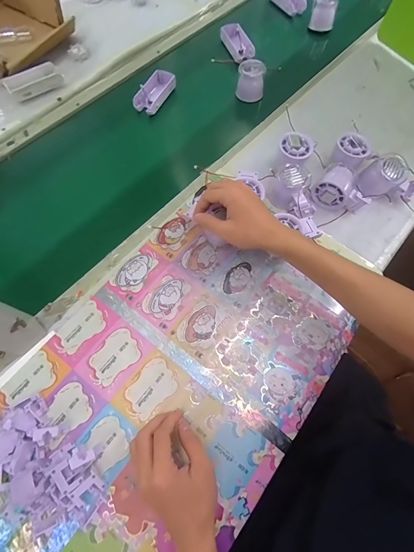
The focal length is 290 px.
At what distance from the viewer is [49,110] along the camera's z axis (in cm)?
57.8

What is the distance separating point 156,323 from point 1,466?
237 millimetres

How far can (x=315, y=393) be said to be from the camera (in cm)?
40.4

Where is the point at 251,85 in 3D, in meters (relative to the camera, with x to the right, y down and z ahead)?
(0.090, -0.389, 0.591)

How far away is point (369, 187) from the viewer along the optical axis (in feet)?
1.610

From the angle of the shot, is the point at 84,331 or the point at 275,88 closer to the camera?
the point at 84,331

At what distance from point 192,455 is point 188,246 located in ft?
0.942

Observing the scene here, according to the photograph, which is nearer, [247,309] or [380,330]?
[380,330]

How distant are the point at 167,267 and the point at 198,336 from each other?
4.60 inches

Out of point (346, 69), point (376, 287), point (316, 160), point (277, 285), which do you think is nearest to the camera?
point (376, 287)

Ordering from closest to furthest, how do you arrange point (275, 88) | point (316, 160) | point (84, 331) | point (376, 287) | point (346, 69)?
point (376, 287) → point (84, 331) → point (316, 160) → point (346, 69) → point (275, 88)

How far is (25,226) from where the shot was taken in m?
0.643

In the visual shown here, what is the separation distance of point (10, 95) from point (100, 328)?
0.524 m

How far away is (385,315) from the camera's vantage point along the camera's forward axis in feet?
1.086

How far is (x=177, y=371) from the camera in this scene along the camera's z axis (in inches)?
15.49

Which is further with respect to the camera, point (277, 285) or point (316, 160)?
point (316, 160)

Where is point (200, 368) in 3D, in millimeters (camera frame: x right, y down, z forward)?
(-9, 127, 396)

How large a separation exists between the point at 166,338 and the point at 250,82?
533 millimetres

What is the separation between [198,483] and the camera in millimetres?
306

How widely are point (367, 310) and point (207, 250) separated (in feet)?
0.782

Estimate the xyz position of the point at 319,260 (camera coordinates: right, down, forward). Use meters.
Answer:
(0.138, -0.019, 0.353)

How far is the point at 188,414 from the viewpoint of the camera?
1.230ft

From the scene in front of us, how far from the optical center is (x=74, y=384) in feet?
1.246
